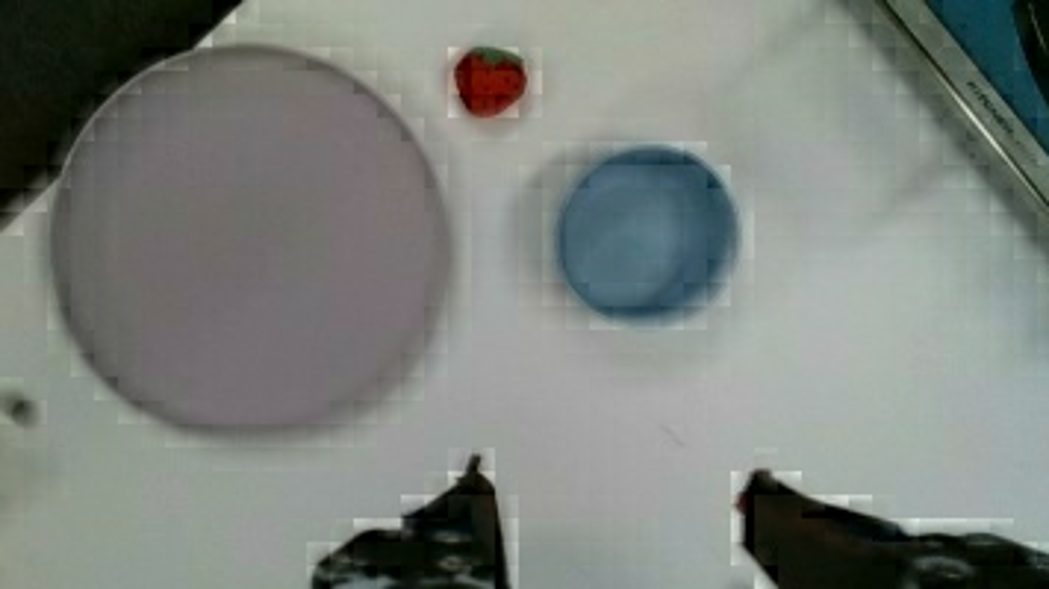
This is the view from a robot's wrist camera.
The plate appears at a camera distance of 23in.
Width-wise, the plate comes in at 10in.
